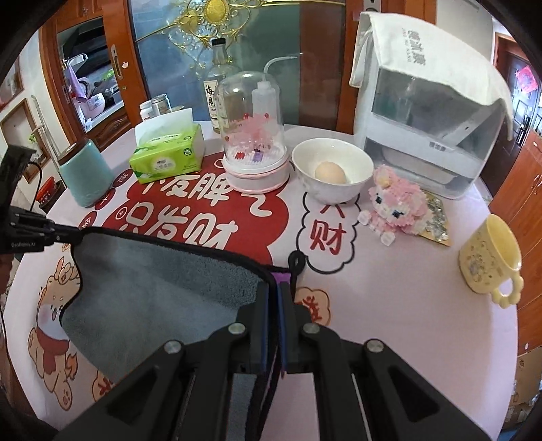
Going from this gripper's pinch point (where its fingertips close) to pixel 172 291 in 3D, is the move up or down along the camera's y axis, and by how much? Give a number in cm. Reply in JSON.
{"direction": "down", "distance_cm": 2.8}

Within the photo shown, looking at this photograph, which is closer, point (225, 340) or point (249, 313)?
point (225, 340)

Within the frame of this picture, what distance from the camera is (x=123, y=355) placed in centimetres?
15.3

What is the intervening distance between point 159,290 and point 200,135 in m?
0.30

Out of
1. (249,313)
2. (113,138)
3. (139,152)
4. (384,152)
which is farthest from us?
(113,138)

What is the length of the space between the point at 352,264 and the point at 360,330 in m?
0.08

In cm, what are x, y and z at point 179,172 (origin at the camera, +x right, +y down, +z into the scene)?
(-17.1, -11.2, 34.3)

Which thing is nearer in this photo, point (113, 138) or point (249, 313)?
point (249, 313)

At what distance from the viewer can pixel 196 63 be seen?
407mm

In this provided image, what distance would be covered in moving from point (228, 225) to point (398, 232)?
0.787 ft

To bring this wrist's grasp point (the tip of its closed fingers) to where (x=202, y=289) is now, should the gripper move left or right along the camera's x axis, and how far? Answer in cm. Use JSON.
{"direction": "left", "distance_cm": 7.4}

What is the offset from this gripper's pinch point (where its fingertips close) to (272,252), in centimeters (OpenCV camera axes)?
(0.0, -1.3, 12.0)

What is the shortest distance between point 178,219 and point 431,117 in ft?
1.40

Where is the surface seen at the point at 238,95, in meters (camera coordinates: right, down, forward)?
(-0.042, -0.171, 0.214)

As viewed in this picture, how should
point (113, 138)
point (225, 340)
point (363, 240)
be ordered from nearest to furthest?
point (225, 340), point (363, 240), point (113, 138)

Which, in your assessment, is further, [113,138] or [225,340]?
[113,138]

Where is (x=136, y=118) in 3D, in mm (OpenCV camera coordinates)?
(-519, -438, 576)

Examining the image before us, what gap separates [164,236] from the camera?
0.883 ft

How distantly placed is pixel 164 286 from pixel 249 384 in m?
0.14

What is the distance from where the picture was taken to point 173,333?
0.18 m

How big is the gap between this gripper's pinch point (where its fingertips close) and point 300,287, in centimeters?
10.0

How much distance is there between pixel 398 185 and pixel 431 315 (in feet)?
0.54

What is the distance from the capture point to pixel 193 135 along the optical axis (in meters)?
0.32

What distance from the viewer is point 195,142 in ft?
1.07

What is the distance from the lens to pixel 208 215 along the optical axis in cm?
29.0

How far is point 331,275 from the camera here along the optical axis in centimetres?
22.7

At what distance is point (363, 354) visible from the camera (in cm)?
6.4
